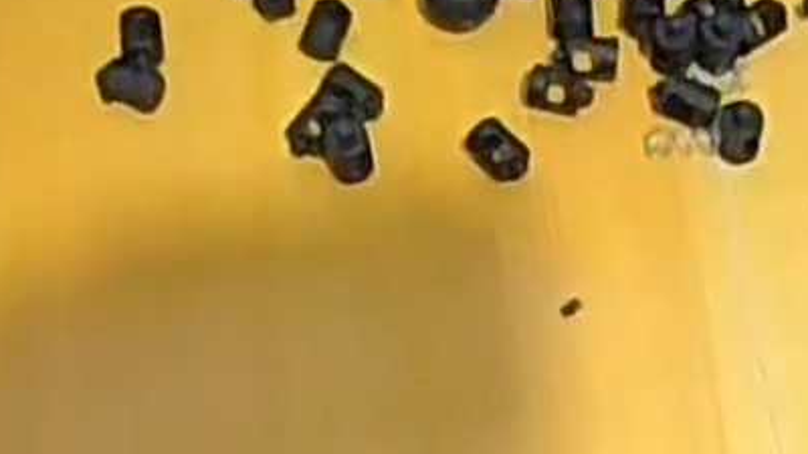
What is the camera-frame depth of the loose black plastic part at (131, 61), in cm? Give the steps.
Edge pixels: (133, 5), (133, 112)
Physical size across the line of sight ≈ 2.5 cm
Size in the image = 112 - 5 = 107 px
Focal length ≈ 1590 px
Depth = focal length · physical size / size in the image = 1590 · 2.5 / 107 = 37.1 cm
